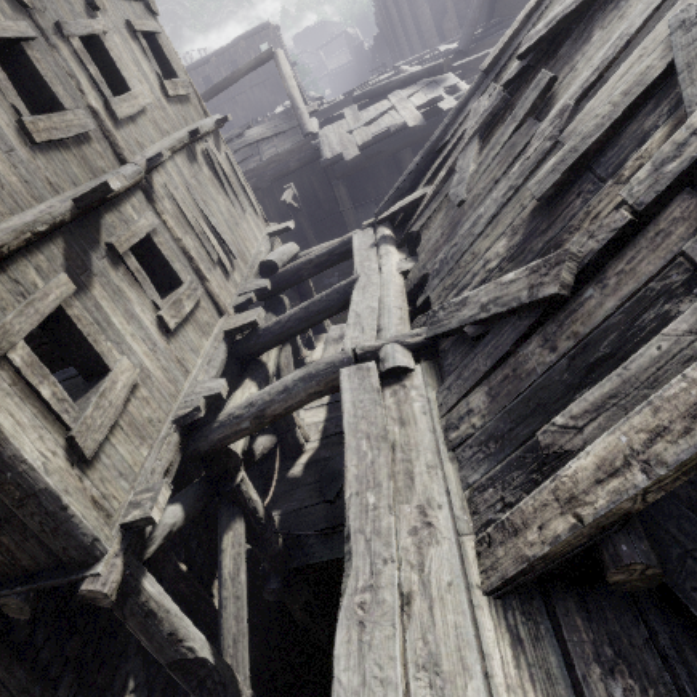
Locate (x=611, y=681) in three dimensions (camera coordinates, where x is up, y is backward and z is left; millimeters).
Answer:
(-1555, -2651, -1208)

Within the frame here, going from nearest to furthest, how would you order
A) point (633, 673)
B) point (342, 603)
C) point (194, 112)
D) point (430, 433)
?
point (633, 673)
point (342, 603)
point (430, 433)
point (194, 112)

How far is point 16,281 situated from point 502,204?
4894 mm

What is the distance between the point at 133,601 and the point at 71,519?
1.03 meters

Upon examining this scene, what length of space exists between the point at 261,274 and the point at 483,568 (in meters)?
7.66

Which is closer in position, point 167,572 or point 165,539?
point 165,539

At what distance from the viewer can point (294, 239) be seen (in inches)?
759

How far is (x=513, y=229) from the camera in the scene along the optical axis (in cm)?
501

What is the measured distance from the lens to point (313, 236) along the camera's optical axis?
17423 mm

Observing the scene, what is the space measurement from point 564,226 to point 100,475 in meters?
4.69

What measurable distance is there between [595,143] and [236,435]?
183 inches

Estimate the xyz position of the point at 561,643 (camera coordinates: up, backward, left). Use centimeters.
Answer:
(-150, -285, -106)

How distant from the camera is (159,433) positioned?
579cm

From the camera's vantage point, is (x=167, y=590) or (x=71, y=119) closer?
(x=71, y=119)

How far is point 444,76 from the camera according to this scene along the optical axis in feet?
54.3

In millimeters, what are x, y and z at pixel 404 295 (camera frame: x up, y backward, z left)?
(692, -6668, -681)

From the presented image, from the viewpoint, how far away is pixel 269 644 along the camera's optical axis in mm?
9119

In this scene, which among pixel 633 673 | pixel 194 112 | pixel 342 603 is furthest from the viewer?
pixel 194 112

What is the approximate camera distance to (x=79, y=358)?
5272 mm

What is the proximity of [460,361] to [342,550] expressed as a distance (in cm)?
408

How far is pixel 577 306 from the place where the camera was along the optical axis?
365 cm

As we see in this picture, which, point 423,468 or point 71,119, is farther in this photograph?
point 71,119

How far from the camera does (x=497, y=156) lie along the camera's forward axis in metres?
6.06
